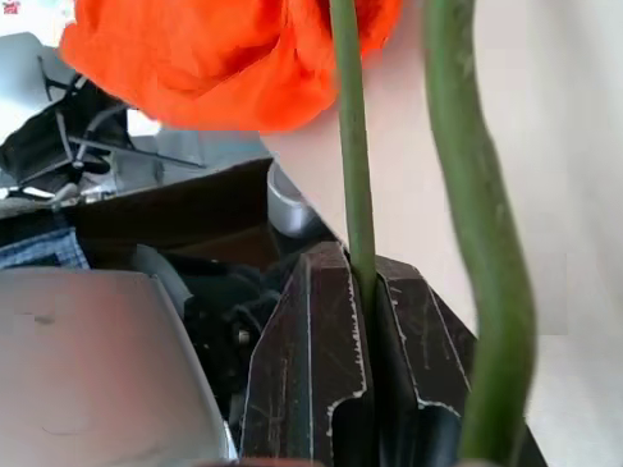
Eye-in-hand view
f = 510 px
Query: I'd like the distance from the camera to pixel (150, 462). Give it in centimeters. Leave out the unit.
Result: 21.2
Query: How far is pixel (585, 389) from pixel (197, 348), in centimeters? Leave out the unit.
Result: 20.2
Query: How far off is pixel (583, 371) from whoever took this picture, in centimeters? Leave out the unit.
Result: 12.2
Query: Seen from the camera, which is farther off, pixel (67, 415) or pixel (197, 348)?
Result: pixel (197, 348)
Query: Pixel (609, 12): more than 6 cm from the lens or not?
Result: yes
